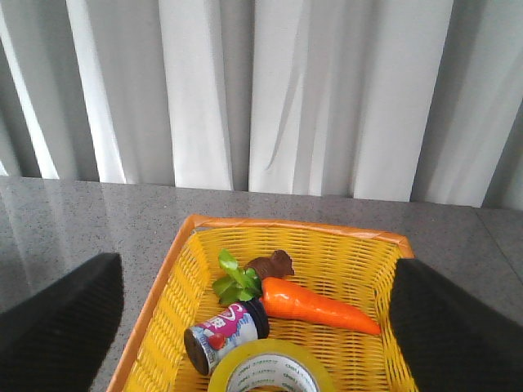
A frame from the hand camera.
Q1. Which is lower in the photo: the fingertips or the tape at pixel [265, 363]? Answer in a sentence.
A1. In the photo, the tape at pixel [265, 363] appears lower than the fingertips.

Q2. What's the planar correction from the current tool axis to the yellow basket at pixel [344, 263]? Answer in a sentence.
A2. It's 10.4 centimetres to the right and 20.2 centimetres down.

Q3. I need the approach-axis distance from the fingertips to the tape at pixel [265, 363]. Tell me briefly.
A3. 19.8 centimetres along the approach axis.

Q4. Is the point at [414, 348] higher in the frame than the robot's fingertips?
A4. No.

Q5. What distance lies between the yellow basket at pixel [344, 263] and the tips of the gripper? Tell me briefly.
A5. Around 41.9 centimetres, I'd say.

